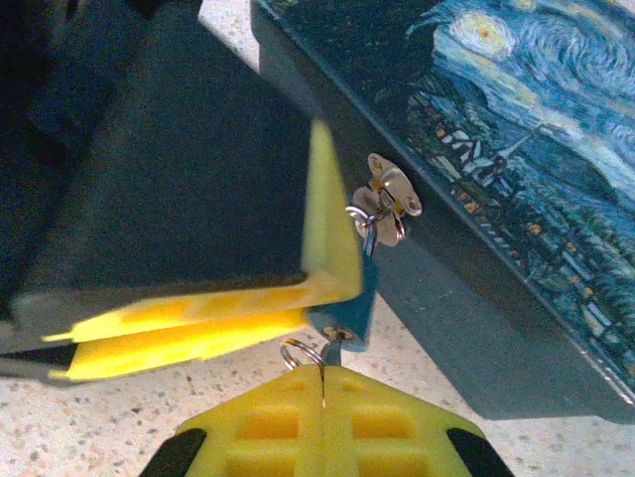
With respect to the gripper tips, the lateral displacement of the key at (333, 352) is 0.003 m to the right.
From the viewpoint of this photo, the key at (333, 352) is 0.109 m away.
